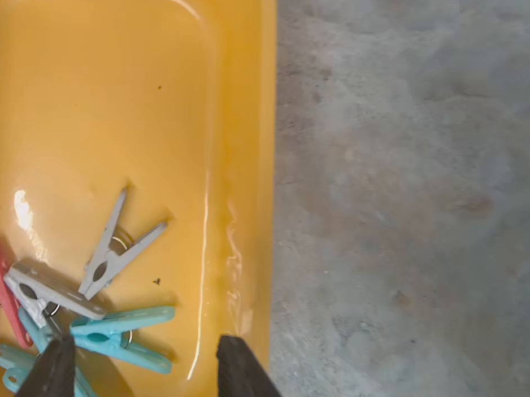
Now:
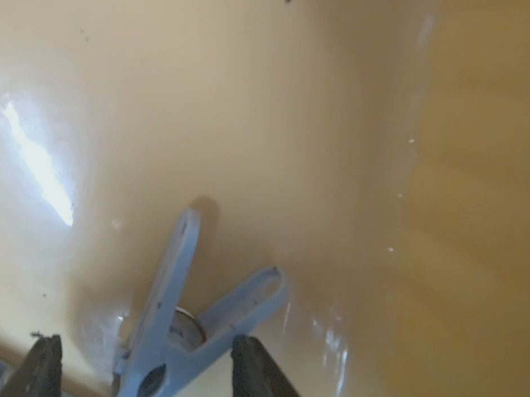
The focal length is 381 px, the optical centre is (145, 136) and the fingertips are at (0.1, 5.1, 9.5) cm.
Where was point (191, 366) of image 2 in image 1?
[120, 263]
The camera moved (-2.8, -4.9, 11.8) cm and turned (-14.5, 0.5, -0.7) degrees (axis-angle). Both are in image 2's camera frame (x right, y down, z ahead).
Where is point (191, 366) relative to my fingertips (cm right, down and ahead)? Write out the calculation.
Same point in image 1: (120, 263)
Lens distortion: small
Without the rotation = (120, 263) rotated by (14.5, -0.5, 0.7) degrees = (117, 162)
Disparity in y = 162 − 366 = -204 px
Pixels from centre = 162 − 136 = 26 px
Depth = (focal length × move down − pixels from centre × move ahead) / disparity = (381 × (-4.9) − 26 × 11.8) / (-204) = (-1866.9 − 306.8) / (-204) = -2173.7 / (-204) = 10.7 cm
Right of the camera ≈ 1.3 cm
Down from the camera ≈ 6.0 cm
From the fingertips = (right, down, depth) − fingertips = (1.3, 6.0, 10.7) − (0.1, 5.1, 9.5) = (1.2, 0.9, 1.2) cm
Between the fingers? maybe
